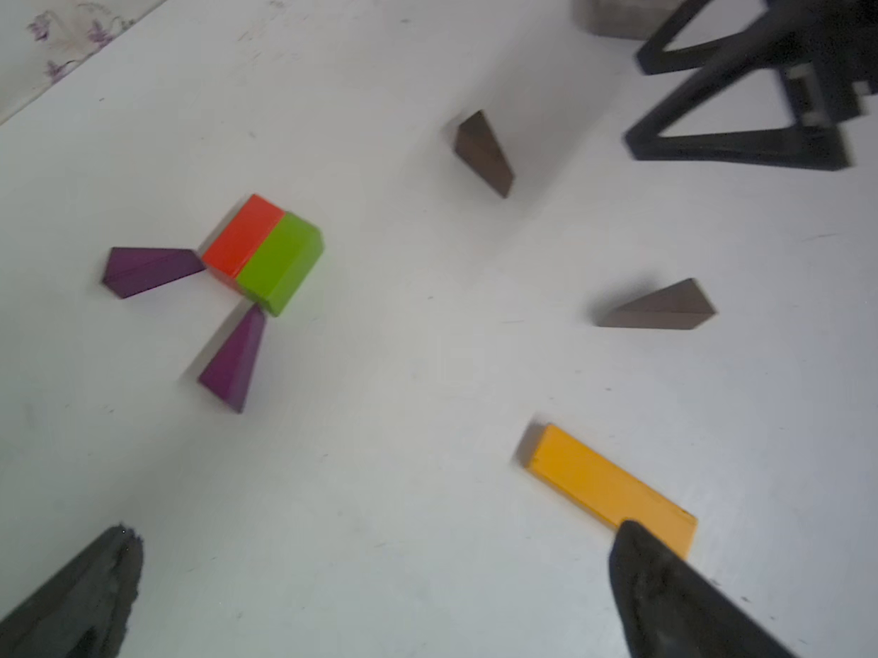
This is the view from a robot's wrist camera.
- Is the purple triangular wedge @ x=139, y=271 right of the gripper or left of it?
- left
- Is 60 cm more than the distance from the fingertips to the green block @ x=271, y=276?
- yes
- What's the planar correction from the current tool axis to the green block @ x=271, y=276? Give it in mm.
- 68 mm to the left, 55 mm down
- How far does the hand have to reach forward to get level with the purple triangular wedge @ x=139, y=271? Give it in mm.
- 230 mm
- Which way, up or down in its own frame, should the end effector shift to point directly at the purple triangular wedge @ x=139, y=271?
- down
